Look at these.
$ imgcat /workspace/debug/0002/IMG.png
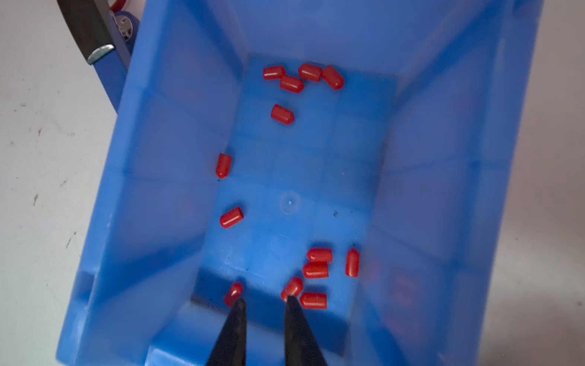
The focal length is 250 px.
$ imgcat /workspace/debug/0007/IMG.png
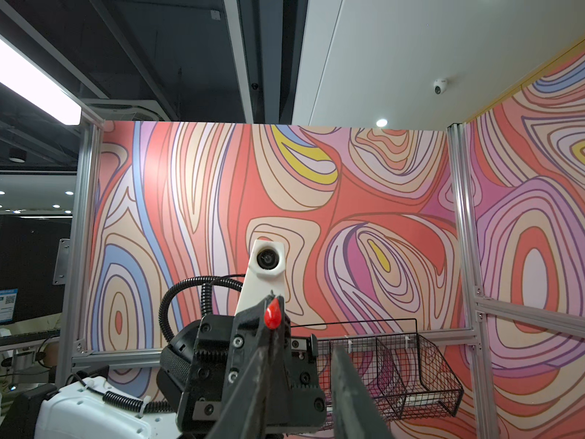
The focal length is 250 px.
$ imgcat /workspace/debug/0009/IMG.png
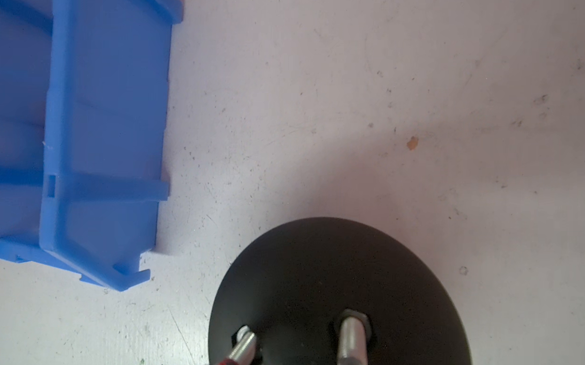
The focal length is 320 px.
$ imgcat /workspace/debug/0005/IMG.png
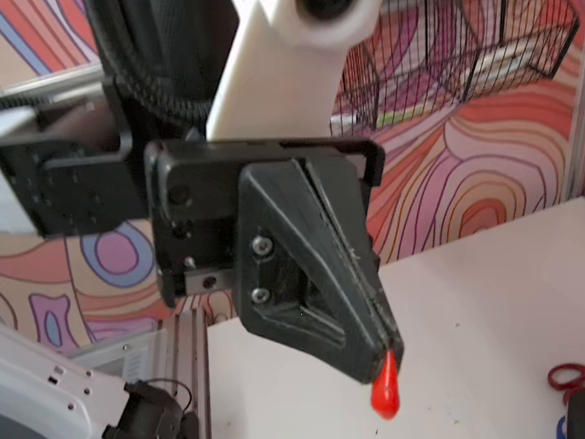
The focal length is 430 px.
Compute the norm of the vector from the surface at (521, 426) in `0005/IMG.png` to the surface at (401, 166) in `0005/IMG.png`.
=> Around 41.2 cm
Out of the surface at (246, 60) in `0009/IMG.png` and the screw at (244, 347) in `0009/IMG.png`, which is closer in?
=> The screw at (244, 347) in `0009/IMG.png`
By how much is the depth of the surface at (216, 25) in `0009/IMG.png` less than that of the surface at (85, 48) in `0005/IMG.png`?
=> 32.2 cm
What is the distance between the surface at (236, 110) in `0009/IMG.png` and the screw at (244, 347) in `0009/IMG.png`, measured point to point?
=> Around 17.2 cm
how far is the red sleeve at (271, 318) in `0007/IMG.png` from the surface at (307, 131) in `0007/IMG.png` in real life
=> Around 62.8 cm
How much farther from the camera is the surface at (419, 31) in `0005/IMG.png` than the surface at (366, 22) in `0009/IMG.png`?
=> 37.6 cm
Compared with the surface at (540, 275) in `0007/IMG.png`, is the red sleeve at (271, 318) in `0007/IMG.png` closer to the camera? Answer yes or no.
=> Yes
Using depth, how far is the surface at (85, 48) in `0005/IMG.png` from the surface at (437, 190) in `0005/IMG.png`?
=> Around 54.3 cm
